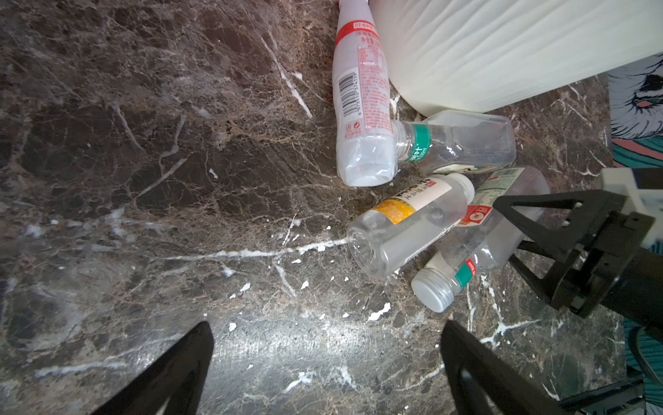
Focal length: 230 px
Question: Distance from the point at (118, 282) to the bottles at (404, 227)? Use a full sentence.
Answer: Measured point to point, the bottles at (404, 227) and the point at (118, 282) are 226 millimetres apart.

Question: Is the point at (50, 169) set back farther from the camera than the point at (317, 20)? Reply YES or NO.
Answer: NO

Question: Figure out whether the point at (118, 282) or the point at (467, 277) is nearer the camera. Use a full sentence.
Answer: Between the point at (467, 277) and the point at (118, 282), the lens is nearest to the point at (118, 282).

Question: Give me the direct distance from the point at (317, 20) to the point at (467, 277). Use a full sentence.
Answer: The point at (317, 20) and the point at (467, 277) are 303 millimetres apart.

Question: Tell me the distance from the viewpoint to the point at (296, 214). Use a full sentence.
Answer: The distance between the lens and the point at (296, 214) is 226 millimetres.

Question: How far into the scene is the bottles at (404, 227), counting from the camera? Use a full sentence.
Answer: Seen from the camera, the bottles at (404, 227) lies at a depth of 206 millimetres.

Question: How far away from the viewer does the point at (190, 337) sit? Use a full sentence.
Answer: The point at (190, 337) appears at a camera distance of 82 millimetres.

